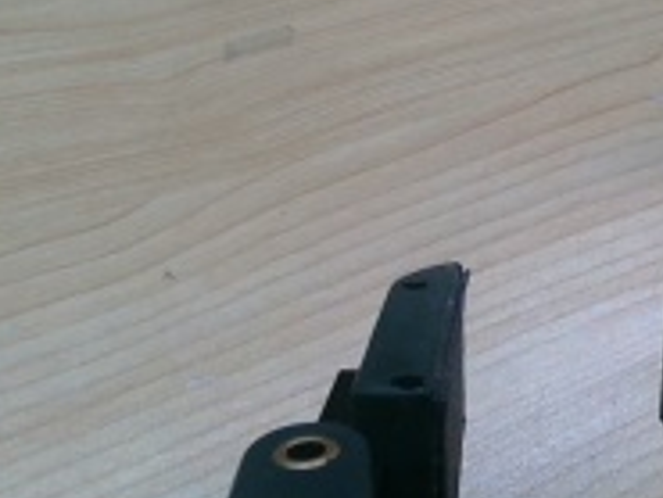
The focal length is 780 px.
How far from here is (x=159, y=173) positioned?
20.7 centimetres

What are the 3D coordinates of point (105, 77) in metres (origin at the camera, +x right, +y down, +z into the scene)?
(-0.061, -0.048, 0.237)

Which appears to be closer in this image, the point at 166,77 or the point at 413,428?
the point at 413,428

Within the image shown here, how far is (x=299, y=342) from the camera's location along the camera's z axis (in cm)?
16.7

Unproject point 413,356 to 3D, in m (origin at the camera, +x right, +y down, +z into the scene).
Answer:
(0.009, 0.011, 0.080)

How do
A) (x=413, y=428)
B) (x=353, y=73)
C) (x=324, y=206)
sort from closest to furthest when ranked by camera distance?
(x=413, y=428), (x=324, y=206), (x=353, y=73)

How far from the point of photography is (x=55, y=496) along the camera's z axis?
149mm

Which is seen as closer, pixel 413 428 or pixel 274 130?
pixel 413 428

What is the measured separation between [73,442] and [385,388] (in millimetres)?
99

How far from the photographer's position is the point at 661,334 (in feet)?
0.522

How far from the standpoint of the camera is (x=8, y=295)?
0.183 m

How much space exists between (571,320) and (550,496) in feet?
0.138

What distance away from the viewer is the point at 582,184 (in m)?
0.193

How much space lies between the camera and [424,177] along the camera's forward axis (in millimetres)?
199

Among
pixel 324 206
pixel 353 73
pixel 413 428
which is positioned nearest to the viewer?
pixel 413 428

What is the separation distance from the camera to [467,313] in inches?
6.62

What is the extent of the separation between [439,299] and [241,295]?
0.295ft

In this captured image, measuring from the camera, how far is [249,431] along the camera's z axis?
154 mm

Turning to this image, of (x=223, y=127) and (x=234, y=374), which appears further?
(x=223, y=127)

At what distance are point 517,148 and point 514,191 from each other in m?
0.017

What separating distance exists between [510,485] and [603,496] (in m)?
0.017

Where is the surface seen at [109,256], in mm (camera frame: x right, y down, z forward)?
(-48, 2, 189)

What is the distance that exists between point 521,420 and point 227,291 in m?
0.070
